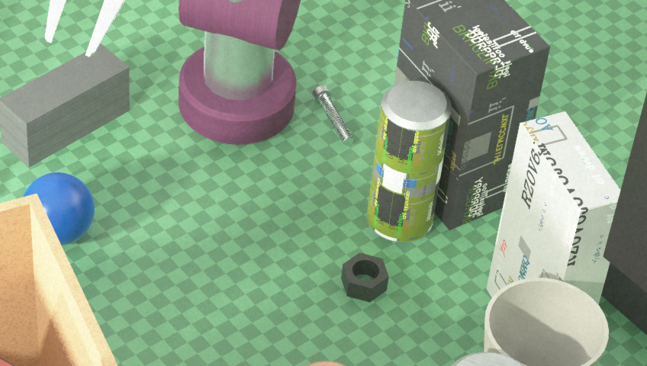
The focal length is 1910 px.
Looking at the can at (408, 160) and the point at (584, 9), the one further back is the point at (584, 9).
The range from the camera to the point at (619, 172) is 1.59 meters.
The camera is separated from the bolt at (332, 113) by 1.60 meters.
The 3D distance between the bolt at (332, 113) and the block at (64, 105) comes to 0.22 meters.
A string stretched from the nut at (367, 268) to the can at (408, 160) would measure 0.10 meters.
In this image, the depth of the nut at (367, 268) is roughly 1.49 meters.
